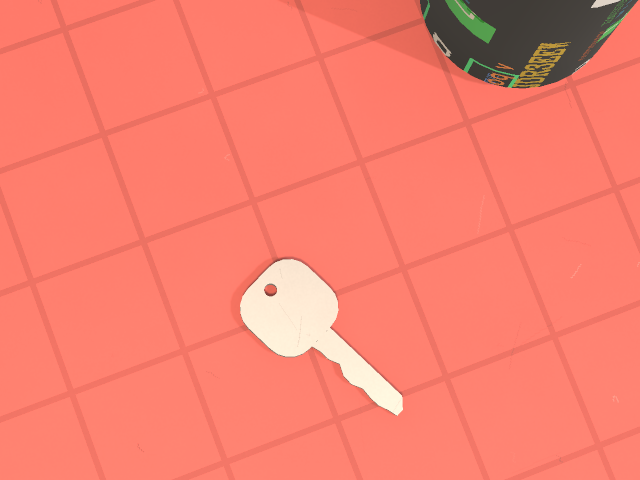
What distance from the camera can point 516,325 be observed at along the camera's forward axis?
0.49 m

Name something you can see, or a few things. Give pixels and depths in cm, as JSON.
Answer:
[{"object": "key", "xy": [308, 326], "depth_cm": 48.8}]

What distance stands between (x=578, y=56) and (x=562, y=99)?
3.3 cm

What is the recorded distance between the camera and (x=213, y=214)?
19.50 inches

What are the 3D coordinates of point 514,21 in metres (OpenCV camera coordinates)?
(0.054, -0.060, 0.442)

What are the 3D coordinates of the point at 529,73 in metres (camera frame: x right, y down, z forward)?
(0.064, -0.050, 0.485)

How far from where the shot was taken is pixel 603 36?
18.38 inches

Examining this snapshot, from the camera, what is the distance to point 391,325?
19.40 inches

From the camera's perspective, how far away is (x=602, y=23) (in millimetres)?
444

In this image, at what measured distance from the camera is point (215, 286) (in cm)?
49.2

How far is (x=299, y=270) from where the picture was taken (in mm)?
491

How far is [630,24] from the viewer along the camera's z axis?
1.685ft

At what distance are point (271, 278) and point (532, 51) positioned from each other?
4.13 inches

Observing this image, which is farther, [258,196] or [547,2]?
[258,196]

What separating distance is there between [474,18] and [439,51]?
0.05 meters

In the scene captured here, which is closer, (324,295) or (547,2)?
(547,2)

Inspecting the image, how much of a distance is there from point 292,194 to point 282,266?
0.02 meters
